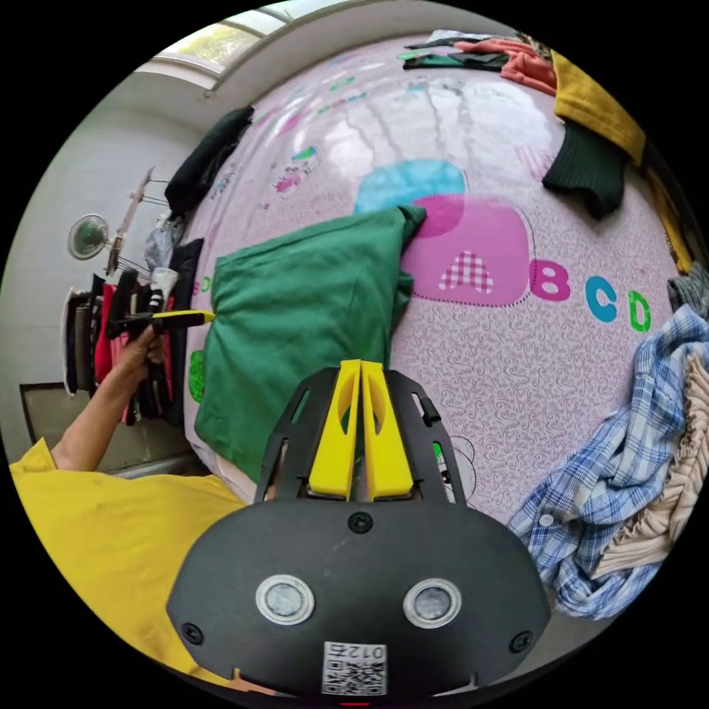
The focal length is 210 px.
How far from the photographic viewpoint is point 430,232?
0.665 feet

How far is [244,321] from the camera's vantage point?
33.2cm

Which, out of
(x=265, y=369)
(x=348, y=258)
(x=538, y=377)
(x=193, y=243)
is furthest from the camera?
(x=193, y=243)

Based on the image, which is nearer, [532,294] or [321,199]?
[532,294]

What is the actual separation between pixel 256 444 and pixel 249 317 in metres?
0.213

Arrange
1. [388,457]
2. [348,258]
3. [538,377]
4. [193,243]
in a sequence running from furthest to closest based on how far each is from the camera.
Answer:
[193,243] > [348,258] > [538,377] > [388,457]

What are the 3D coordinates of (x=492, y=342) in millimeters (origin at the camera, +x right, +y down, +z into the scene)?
(135, -18, 176)

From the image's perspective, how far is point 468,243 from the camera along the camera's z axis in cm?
18.4

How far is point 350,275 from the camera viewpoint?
22.5 cm

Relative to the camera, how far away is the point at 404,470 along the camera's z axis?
0.063m

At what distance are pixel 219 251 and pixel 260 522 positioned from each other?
598 millimetres

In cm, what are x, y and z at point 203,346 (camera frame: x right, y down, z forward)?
(-36.8, -3.7, 43.2)

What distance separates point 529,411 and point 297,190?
0.489 m

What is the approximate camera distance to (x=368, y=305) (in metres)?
0.208

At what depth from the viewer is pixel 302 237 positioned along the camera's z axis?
291 mm

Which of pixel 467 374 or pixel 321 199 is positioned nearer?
pixel 467 374

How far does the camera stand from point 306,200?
29.5 cm

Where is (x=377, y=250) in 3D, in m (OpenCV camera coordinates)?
(0.025, -0.117, 0.203)

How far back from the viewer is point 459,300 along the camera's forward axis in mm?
191

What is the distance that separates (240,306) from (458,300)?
1.146 ft

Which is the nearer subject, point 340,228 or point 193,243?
point 340,228

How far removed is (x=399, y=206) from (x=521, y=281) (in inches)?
6.11

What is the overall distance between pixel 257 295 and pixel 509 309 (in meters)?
0.359
